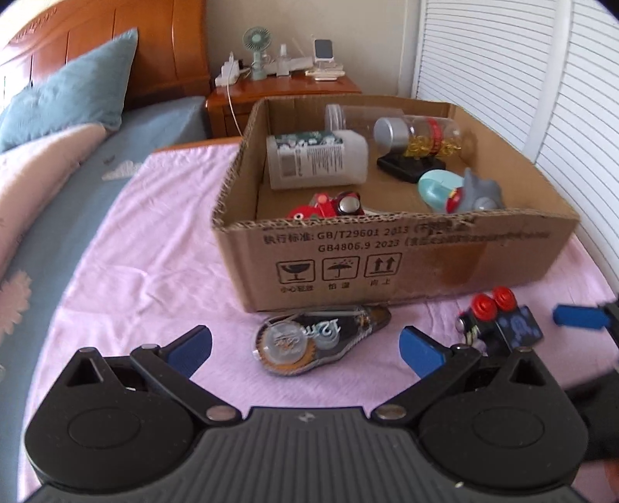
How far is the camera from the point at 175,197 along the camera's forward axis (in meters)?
0.284

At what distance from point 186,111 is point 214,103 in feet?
0.288

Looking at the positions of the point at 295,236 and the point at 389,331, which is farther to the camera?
the point at 389,331

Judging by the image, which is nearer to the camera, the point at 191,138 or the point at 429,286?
the point at 429,286

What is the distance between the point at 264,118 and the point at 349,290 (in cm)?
22.7

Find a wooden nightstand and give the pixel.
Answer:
(286, 92)

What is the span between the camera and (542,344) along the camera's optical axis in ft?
0.516

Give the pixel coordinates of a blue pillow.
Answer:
(73, 89)

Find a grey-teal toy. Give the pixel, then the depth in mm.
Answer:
(460,191), 181 mm

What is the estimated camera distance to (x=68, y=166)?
513mm

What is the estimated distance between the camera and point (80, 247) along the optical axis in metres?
0.356

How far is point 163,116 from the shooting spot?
711 millimetres

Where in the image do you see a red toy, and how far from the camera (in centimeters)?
[329,204], 14.8 centimeters

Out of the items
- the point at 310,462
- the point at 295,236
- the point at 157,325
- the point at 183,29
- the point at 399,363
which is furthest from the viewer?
the point at 183,29

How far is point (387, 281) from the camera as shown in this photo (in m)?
0.168

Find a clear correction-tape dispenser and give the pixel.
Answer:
(320, 339)

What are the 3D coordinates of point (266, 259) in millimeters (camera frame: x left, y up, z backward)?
(20, 0, -147)

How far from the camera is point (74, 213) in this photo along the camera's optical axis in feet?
1.370

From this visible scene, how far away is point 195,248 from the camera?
23.3cm

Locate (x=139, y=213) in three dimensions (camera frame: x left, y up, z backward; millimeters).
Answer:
(178, 50, -270)

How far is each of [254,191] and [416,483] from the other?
0.225 meters

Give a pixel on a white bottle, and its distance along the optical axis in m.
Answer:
(313,160), 0.221 m

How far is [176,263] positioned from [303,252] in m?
0.130
